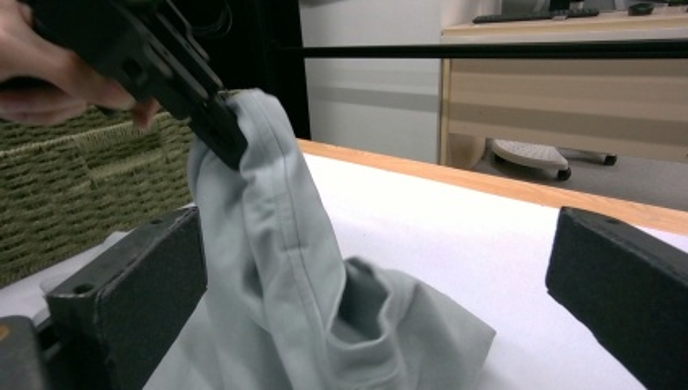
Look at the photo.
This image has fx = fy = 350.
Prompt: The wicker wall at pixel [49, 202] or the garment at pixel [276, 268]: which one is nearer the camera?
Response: The garment is nearer the lens.

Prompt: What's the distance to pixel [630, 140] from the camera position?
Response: Pixel [630, 140] sits about 116.0cm away.

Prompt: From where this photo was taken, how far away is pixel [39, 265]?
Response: It's 35.2cm away.

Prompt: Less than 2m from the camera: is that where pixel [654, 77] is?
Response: Yes.

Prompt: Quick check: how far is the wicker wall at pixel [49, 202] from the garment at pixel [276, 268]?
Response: The distance is about 31.0cm.

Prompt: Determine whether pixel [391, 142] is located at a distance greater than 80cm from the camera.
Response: Yes.

